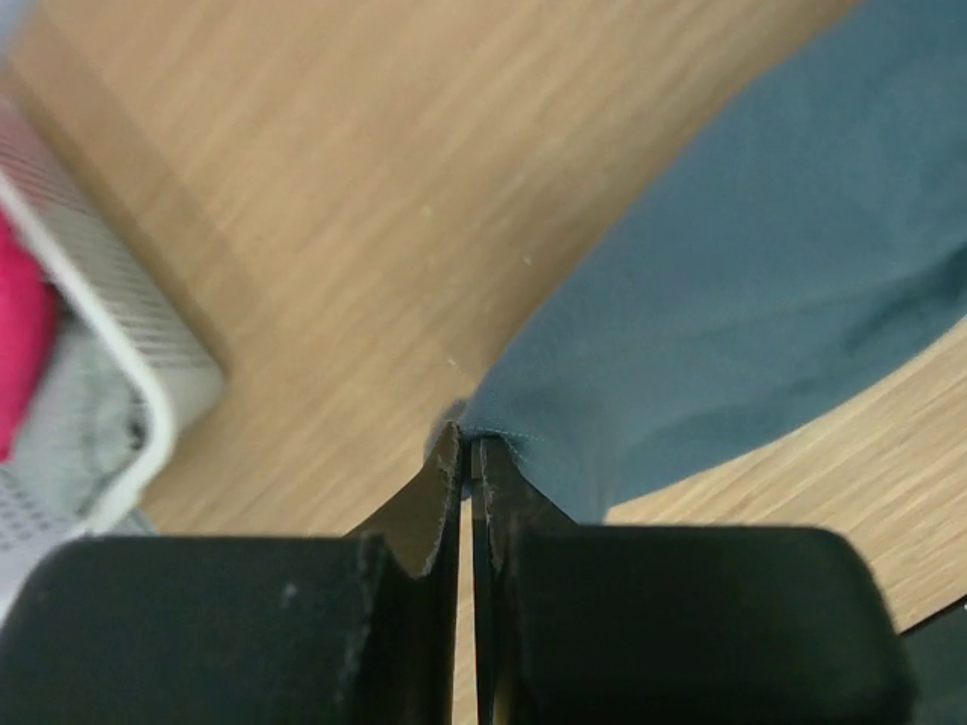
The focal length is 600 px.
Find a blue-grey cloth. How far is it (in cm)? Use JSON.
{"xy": [790, 260], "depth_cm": 26.4}
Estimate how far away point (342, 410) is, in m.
0.41
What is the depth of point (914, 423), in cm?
32.7
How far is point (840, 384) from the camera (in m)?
0.28
